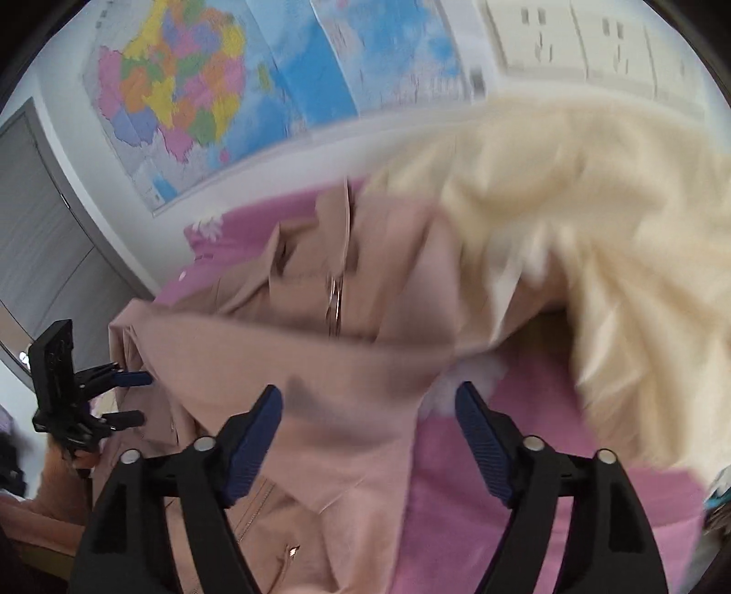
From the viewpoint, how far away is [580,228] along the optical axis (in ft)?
0.334

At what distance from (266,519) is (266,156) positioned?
0.463 metres

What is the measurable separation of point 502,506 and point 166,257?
1.194 m

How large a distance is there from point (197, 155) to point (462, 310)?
0.548 metres

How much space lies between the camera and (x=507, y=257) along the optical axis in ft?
0.345

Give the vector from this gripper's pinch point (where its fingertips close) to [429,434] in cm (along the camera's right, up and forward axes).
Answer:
(4.5, -5.2, 5.9)

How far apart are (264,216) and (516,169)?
428 mm

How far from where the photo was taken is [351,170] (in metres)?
0.342

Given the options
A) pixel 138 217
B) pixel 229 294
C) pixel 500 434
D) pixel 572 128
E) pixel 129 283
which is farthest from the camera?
pixel 129 283

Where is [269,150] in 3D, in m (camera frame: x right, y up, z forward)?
(-0.148, 0.246, 0.356)

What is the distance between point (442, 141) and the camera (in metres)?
0.191

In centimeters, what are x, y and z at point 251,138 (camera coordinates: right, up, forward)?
(-17.8, 26.9, 34.4)

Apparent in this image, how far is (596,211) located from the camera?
0.097 m

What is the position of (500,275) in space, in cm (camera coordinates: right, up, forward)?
(5.7, 1.6, 10.9)

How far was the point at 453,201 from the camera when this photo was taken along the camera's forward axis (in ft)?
0.581

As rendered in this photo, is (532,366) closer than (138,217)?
Yes

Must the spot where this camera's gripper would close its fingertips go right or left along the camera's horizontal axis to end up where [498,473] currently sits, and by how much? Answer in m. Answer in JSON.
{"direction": "right", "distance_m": 0.038}

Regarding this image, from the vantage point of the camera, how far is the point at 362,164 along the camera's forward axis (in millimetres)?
329

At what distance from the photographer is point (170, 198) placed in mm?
550

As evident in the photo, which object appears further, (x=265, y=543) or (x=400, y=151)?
(x=400, y=151)

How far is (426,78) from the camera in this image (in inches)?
8.17

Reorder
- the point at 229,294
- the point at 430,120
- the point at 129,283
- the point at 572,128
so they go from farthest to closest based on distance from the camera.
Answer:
1. the point at 129,283
2. the point at 229,294
3. the point at 430,120
4. the point at 572,128

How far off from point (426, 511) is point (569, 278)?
162 millimetres

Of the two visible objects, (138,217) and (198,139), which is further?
(138,217)

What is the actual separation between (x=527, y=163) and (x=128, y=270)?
1.712 metres

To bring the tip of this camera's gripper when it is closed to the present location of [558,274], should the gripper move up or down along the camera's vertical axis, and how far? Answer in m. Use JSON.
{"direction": "up", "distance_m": 0.053}

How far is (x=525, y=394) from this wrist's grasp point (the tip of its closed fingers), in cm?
12.0
